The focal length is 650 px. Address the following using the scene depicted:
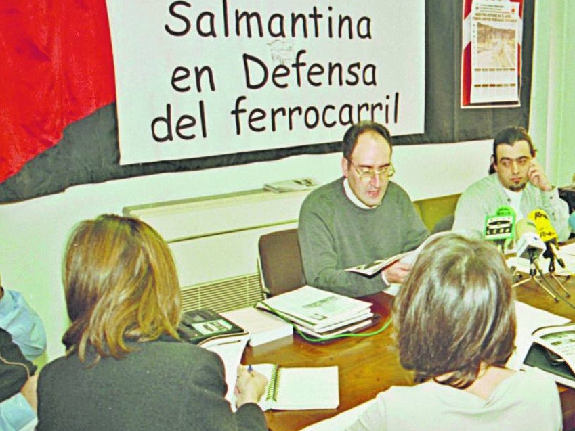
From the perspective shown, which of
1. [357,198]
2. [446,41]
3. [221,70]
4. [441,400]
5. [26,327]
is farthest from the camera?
[446,41]

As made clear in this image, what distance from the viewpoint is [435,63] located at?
158 inches

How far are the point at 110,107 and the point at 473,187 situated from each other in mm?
1756

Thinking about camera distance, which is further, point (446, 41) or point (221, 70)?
point (446, 41)

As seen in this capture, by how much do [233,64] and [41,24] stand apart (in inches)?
35.6

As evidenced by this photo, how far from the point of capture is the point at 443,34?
4.03 metres

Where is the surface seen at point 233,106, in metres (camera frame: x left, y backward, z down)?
(0.27, -3.31, -0.55)

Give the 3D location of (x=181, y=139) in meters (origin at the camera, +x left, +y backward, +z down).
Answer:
(0.52, -3.20, -0.37)

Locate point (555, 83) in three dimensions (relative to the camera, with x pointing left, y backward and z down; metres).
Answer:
(-1.98, -4.67, -0.98)

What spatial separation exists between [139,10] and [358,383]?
2.05 metres

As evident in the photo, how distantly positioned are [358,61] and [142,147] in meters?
1.35

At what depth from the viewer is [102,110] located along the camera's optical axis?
298 centimetres

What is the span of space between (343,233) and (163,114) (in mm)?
1077

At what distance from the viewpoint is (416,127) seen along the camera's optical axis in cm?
400

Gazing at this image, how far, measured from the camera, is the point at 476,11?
13.6ft

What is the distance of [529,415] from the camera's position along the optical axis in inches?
47.8

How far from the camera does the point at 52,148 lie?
9.45ft

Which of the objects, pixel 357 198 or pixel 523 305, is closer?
pixel 523 305

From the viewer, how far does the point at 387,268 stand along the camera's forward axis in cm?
236

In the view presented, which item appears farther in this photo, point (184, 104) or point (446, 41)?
point (446, 41)

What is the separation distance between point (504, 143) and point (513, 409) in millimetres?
2115

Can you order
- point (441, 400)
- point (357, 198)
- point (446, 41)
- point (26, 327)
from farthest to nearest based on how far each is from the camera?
point (446, 41), point (357, 198), point (26, 327), point (441, 400)

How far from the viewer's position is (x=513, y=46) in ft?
14.5
